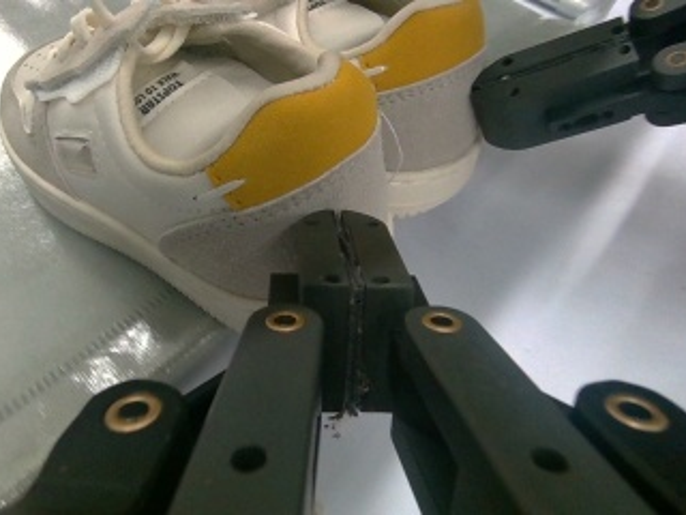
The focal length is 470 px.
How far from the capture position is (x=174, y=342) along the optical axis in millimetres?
140

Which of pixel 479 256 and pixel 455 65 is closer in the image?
pixel 455 65

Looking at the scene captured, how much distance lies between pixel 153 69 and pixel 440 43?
0.266ft

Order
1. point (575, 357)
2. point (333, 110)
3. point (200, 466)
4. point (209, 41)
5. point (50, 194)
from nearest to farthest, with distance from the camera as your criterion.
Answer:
point (200, 466) < point (333, 110) < point (209, 41) < point (50, 194) < point (575, 357)

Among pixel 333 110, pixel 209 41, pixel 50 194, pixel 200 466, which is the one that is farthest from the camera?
pixel 50 194

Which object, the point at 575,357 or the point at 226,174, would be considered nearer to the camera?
the point at 226,174

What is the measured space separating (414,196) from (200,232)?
0.080 m

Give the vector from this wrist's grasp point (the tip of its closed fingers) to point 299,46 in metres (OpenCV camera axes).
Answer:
(-0.007, -0.045, 0.000)

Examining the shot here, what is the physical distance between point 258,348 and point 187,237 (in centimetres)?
4.9

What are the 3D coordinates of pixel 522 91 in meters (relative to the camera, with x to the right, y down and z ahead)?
(0.052, -0.049, 0.141)

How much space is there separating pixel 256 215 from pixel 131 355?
0.072m

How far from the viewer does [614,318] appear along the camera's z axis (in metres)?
0.173

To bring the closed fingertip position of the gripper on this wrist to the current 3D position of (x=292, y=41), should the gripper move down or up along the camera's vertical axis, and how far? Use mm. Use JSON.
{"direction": "up", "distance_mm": 46}

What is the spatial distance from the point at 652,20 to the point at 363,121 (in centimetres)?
10.4

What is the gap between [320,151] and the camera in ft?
0.298

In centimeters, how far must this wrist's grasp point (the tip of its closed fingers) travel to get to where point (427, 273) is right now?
7.3

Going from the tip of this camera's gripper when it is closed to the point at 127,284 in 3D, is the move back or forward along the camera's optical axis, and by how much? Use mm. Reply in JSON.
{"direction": "forward", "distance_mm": 41}

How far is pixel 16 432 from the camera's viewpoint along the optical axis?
0.119 meters

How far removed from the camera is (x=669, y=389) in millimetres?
160

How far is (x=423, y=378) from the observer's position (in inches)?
2.63

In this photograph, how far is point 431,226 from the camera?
7.29 inches

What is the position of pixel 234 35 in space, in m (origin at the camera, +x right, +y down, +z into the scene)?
(-0.027, -0.054, 0.112)

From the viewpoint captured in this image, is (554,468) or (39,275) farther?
(39,275)

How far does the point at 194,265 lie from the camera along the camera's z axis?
116 millimetres

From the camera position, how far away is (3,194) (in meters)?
0.161

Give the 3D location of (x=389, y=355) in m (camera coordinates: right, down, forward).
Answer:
(0.008, 0.017, 0.081)

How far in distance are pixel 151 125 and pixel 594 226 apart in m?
0.174
